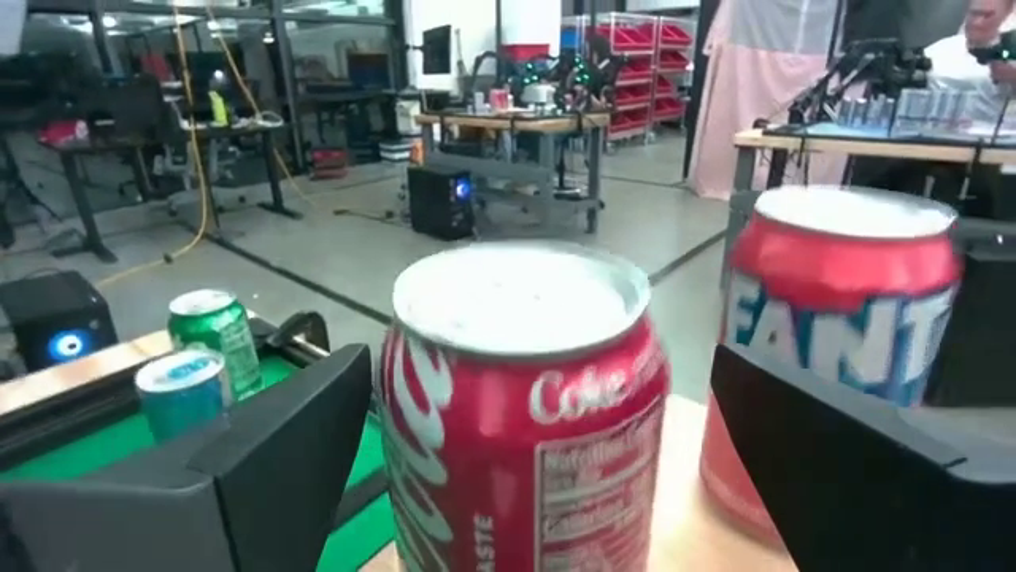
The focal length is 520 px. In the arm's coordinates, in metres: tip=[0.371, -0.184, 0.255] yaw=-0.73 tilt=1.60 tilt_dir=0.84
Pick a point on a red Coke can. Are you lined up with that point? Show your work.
Red Coke can: pixel (524, 415)
Spot straight below the gripper: (554, 370)
Gap right in the picture ≈ -0.007 m
Gap up in the picture ≈ -0.020 m
Picture right, in the arm's axes = (cos(yaw), sin(yaw)) = (cos(-0.73), sin(-0.73)) = (0.745, -0.667)
Picture up, in the arm's axes = (-sin(yaw), cos(yaw)) = (0.667, 0.745)
Move = gap right × picture right + gap up × picture up = -0.007 × (0.745, -0.667) + (-0.020) × (0.667, 0.745) = (-0.019, -0.010) m
New position = tip + move = (0.371, -0.184) + (-0.019, -0.010) = (0.352, -0.194) m
Distance to move = √((-0.019)² + (-0.010)²) = 0.021 m
Lined up (within 0.02 m)? 0.021 ≥ 0.02, so no
